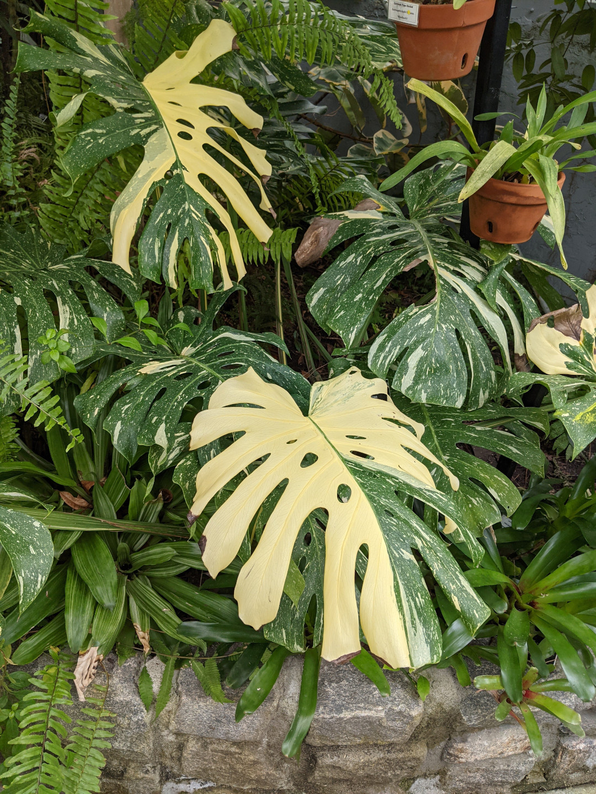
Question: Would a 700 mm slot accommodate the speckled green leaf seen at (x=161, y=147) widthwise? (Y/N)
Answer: Y

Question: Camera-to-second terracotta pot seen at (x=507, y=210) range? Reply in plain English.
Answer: It's roughly 1136 mm from the lens.

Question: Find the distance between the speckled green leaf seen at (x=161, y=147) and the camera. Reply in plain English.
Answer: About 1095 mm from the camera.

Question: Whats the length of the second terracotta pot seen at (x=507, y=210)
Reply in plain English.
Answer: I'd guess 152 mm.

